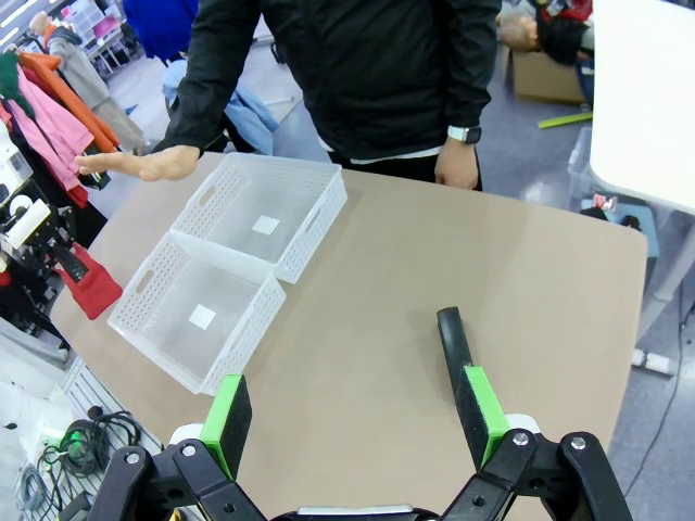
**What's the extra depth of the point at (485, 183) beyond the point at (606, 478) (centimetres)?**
approx. 171.4 centimetres

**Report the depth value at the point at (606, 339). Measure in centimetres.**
approx. 42.9 centimetres

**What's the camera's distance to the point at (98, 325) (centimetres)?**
approx. 74.7 centimetres

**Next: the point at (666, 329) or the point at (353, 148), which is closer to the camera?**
the point at (353, 148)

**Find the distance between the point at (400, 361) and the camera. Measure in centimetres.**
approx. 51.1 centimetres

